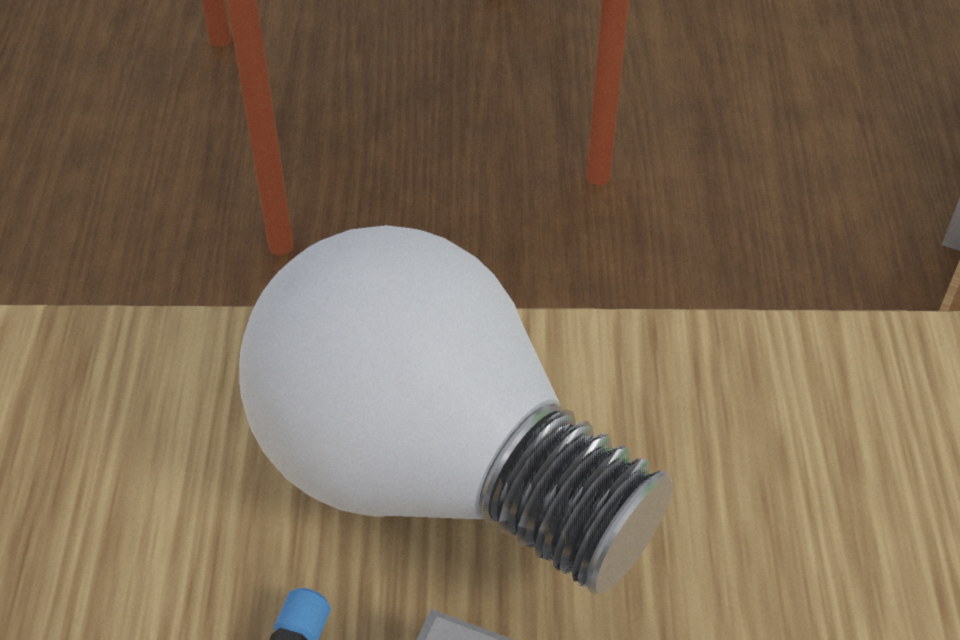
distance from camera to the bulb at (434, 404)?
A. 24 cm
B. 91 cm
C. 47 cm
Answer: A. 24 cm
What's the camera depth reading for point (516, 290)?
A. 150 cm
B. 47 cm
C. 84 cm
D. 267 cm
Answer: A. 150 cm
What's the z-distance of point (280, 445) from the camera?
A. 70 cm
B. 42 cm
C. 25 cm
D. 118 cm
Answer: C. 25 cm
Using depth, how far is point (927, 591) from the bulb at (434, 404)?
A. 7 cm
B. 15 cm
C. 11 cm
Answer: C. 11 cm
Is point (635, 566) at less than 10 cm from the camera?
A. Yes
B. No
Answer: B. No
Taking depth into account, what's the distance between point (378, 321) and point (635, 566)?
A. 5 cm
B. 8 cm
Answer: B. 8 cm
